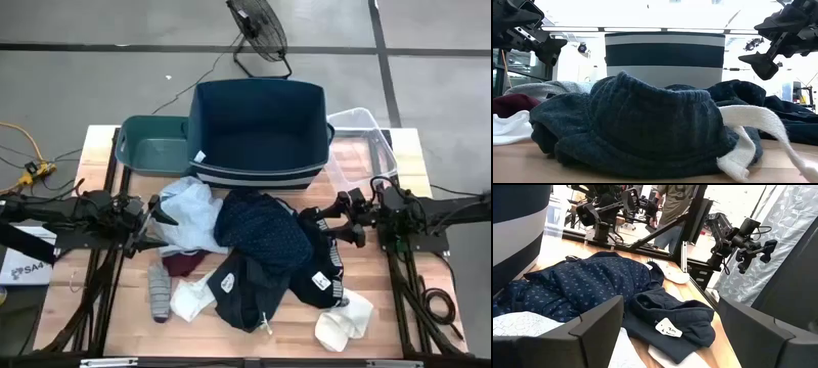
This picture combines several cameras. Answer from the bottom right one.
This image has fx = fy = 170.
**Question:** Is the tagged black garment at <670, 322> within a radius of 0.6 meters around the gripper fingertips? Write 1 for yes and 0 for no.
**Answer:** 1

**Question:** How far apart sideways are the gripper tips and the dotted garment at <590, 282>, and in what direction?
**Answer:** left: 0.139 meters

**Question:** What's the distance from my viewpoint to the dotted garment at <590, 282>?
**Answer:** 0.318 meters

